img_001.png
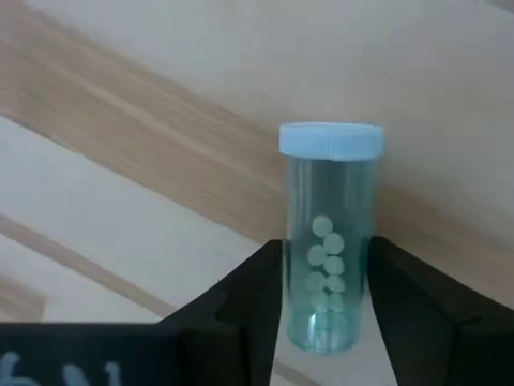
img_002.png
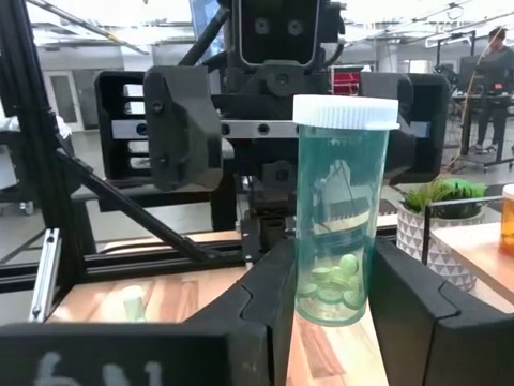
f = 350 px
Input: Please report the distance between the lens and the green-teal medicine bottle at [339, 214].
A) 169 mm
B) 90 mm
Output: B
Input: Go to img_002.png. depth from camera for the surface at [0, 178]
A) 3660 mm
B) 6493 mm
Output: A
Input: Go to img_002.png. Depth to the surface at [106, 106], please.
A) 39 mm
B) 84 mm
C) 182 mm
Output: C
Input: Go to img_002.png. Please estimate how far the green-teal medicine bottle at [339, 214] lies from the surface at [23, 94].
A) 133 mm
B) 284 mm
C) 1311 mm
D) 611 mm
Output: D
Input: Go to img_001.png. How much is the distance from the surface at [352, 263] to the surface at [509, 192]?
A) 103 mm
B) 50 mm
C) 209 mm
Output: B
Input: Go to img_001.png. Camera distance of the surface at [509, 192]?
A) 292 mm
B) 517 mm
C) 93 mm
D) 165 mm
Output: C
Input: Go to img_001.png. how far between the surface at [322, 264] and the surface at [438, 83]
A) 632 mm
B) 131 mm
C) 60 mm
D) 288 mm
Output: C
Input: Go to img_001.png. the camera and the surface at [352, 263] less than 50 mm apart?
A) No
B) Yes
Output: A
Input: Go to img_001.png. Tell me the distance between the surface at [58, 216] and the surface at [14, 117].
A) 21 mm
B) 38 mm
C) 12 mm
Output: B
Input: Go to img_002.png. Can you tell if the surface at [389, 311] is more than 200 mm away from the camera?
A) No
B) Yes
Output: A
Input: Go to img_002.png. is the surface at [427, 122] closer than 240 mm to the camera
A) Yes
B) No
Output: A
